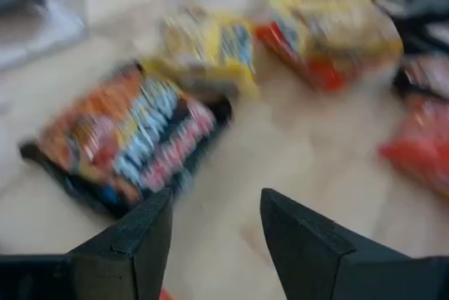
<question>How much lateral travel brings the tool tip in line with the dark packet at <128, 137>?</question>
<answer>Left 5.8 cm.</answer>
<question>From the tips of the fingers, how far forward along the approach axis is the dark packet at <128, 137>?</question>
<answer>9.4 cm.</answer>
